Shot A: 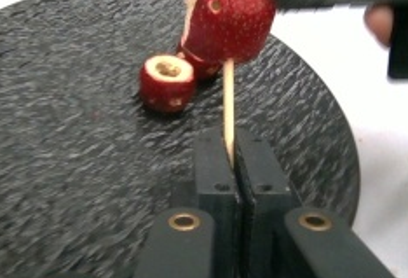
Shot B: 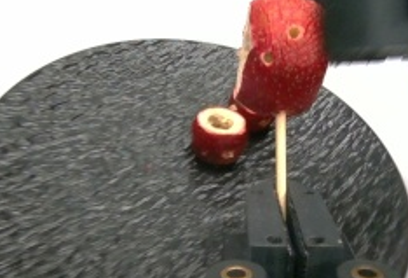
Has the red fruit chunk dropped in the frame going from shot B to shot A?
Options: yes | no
no
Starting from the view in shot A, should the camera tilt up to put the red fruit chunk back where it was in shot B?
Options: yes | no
yes
